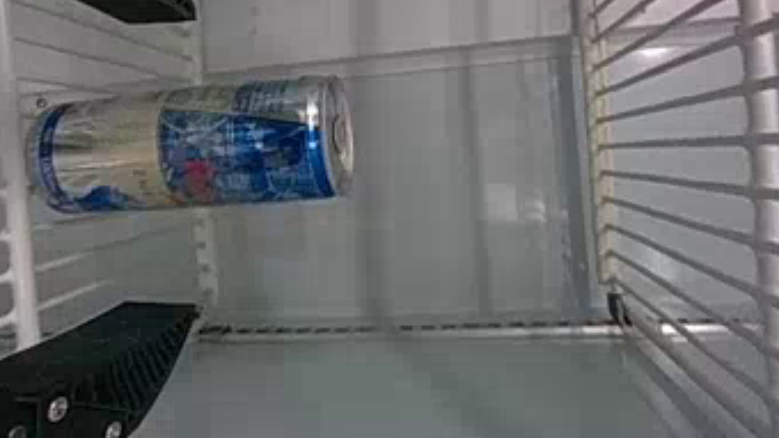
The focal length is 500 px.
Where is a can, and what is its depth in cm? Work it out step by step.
Pixel: (218, 145)
Endpoints: (185, 87), (194, 206)
Apparent size = √((194 − 185)² + (206 − 87)²) = 119 px
Physical size ≈ 4.9 cm
Depth = focal length × physical size ÷ apparent size = 500 × 4.9 ÷ 119 = 20.6 cm
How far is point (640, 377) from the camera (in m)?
0.244
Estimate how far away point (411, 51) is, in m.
0.348
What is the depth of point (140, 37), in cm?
34.5
